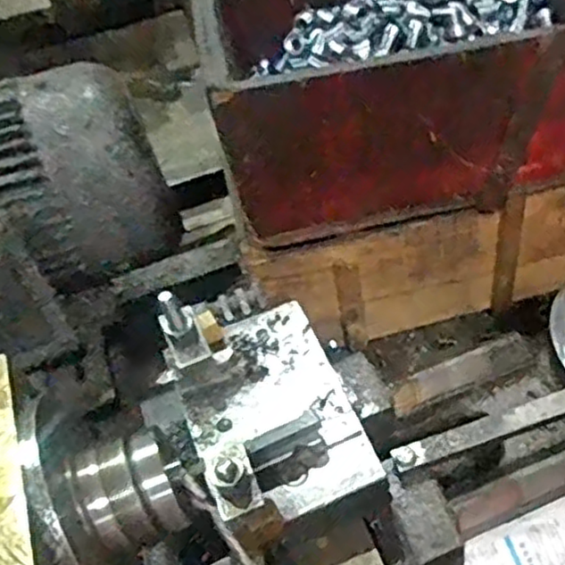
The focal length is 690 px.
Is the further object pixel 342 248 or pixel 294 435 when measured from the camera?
pixel 342 248

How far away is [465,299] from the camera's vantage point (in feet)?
2.46

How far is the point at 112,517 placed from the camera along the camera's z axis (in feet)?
1.37

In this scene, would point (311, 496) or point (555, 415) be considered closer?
point (311, 496)

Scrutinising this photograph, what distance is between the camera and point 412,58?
542mm

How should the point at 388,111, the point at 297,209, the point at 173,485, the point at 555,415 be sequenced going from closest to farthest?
the point at 173,485
the point at 555,415
the point at 388,111
the point at 297,209

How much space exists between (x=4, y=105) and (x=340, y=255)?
31.4 centimetres

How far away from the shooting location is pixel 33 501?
37.4 cm

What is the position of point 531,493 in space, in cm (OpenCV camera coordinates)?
(18.9, 15.9, 48.9)

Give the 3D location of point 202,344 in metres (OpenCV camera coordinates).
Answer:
(-0.056, 0.045, 0.501)

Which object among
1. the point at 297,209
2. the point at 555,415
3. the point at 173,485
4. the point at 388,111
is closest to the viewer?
the point at 173,485

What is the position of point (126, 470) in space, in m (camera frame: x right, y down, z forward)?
(-0.094, 0.115, 0.427)

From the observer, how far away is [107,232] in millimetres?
670

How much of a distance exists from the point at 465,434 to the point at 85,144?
40.6 centimetres

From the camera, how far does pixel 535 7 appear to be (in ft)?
2.25

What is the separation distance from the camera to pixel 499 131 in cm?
59.4

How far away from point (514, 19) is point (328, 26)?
0.18 m

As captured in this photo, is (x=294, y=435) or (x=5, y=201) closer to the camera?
(x=294, y=435)

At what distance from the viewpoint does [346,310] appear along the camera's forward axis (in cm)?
72.3

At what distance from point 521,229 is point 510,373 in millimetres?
170

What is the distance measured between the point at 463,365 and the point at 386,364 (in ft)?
0.59

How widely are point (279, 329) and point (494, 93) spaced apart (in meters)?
0.26

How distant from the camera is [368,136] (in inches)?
23.08
